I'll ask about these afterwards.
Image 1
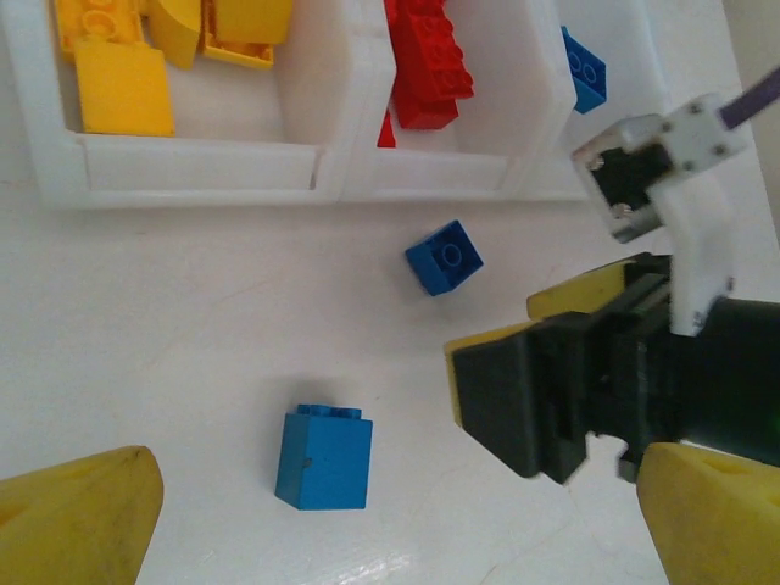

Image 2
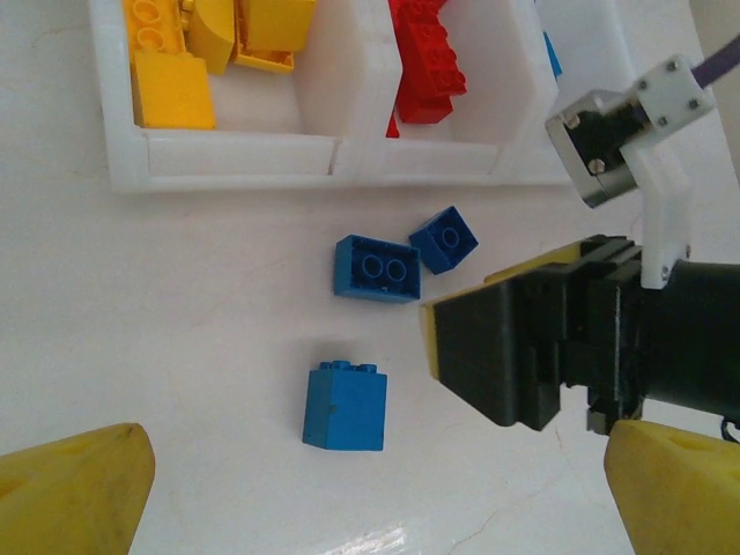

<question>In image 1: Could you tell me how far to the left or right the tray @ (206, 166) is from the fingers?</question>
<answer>Approximately 77mm left.</answer>
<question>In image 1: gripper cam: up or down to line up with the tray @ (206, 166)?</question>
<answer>Head up to aim at the tray @ (206, 166).</answer>
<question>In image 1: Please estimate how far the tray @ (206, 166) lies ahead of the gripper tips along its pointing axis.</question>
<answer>Something like 126mm.</answer>
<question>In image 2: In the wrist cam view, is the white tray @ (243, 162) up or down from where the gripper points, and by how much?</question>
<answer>You need 27mm up.</answer>
